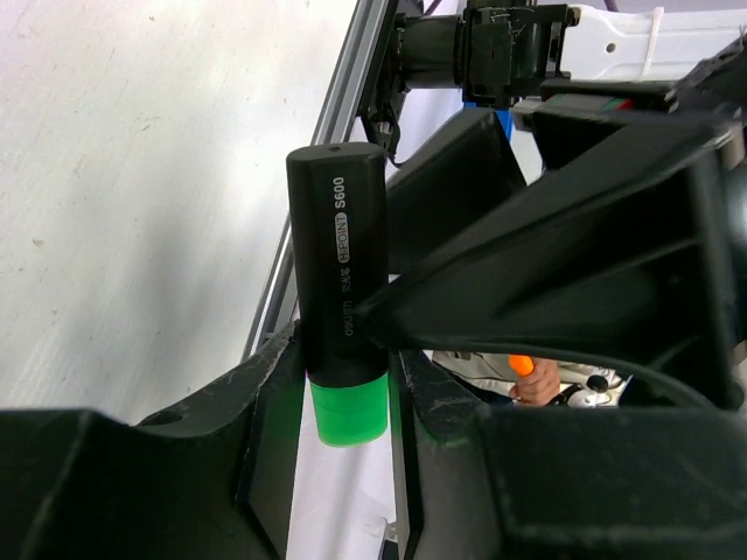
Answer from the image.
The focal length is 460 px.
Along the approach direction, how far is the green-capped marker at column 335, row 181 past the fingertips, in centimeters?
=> 1.1
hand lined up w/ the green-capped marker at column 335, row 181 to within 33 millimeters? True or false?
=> False
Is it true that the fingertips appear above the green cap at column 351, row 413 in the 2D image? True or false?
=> True
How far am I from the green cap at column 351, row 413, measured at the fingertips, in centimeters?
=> 2.5
